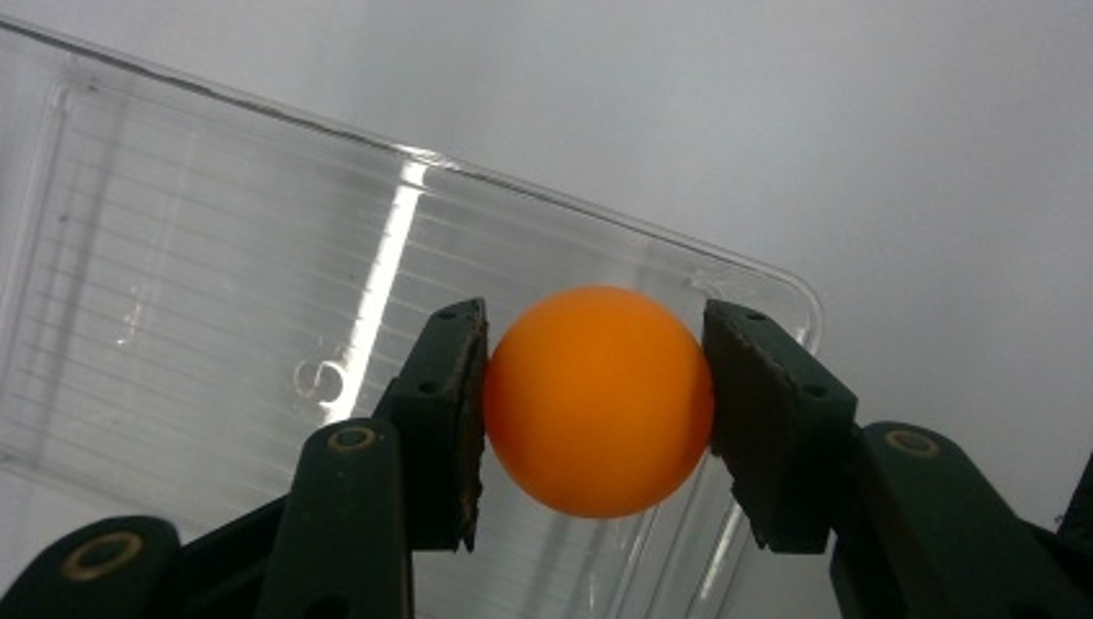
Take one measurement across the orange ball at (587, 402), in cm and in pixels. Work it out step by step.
Physical span ≈ 3.4 cm
Endpoints: (485, 402), (712, 402)
Span in pixels = 712 - 485 = 227 px
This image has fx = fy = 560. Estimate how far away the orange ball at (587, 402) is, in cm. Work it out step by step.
Depth = focal length * physical span / span in pixels = 560 * 3.4 / 227 = 8.4 cm
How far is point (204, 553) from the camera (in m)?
0.061
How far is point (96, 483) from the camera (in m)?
0.220
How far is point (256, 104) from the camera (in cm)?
20.2
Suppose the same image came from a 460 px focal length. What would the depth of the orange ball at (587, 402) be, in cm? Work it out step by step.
Depth = focal length * physical span / span in pixels = 460 * 3.4 / 227 = 6.9 cm
